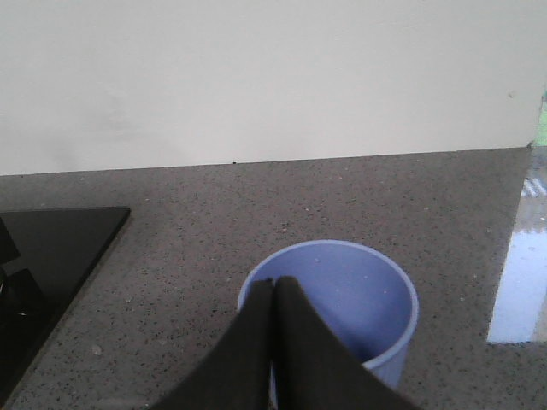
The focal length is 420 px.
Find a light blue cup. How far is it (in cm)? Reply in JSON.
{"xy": [357, 289], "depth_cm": 23.4}
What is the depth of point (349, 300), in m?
0.241
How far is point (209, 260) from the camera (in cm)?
39.0
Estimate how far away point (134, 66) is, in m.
0.499
